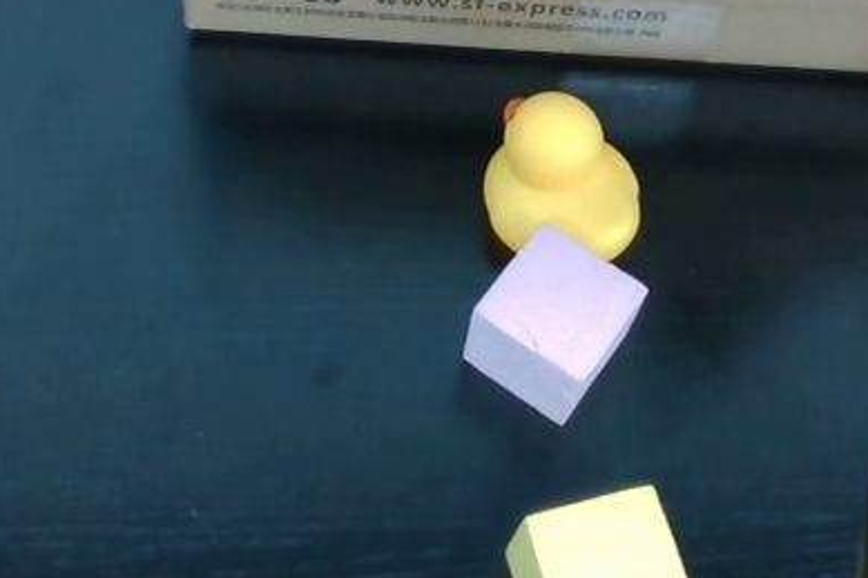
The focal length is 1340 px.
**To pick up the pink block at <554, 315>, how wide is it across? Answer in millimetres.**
38 millimetres

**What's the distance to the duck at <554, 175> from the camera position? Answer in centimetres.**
40.7 centimetres

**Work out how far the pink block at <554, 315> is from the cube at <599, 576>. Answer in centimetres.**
7.3 centimetres

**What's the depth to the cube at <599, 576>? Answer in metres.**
0.344 metres

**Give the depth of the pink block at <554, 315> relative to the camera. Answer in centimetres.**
38.0 centimetres

